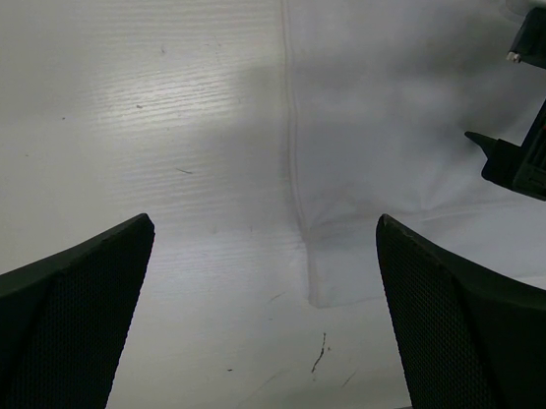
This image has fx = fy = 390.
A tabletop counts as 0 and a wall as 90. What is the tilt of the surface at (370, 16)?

~0°.

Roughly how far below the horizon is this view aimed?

~74°.

